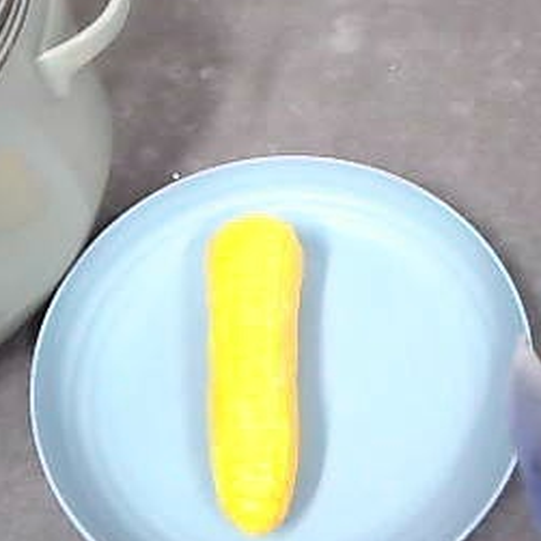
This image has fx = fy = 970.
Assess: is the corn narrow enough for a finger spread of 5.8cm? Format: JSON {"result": true}
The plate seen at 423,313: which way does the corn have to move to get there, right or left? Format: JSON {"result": "right"}
